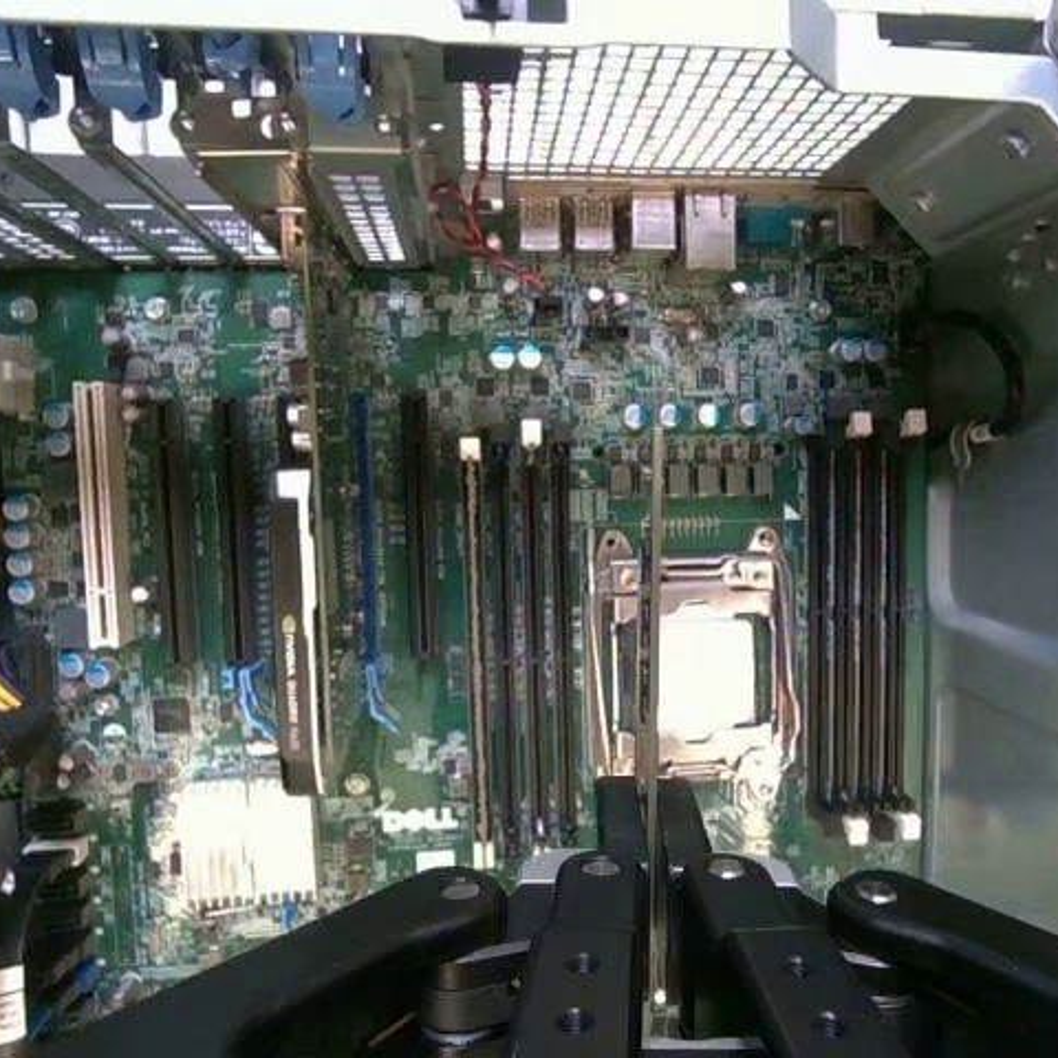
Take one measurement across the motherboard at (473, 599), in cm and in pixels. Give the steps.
True size: about 30.9 cm
Endpoints: (42, 638), (922, 560)
Size in the image = sqrt((922 - 42)^2 + (638 - 560)^2) = 883 px
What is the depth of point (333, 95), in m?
0.176
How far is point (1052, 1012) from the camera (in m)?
0.081
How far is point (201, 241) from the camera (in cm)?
26.0
